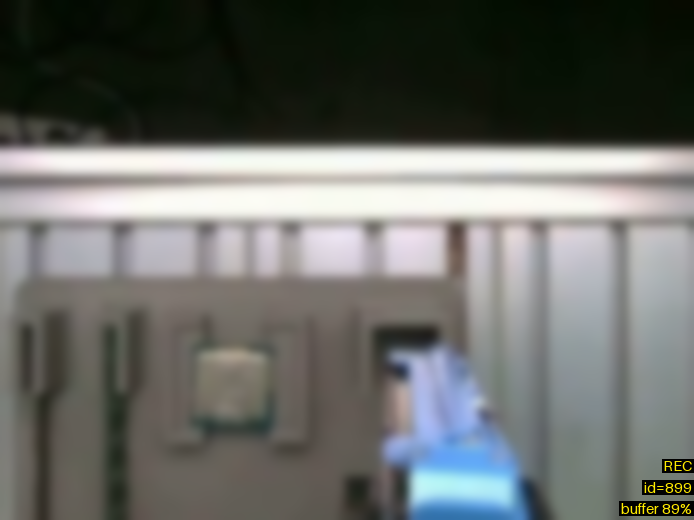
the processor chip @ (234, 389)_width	35 mm
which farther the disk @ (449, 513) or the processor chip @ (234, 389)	The processor chip
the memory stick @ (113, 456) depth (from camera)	329 mm
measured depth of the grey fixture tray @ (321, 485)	348 mm
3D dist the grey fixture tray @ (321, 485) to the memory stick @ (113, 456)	94 mm
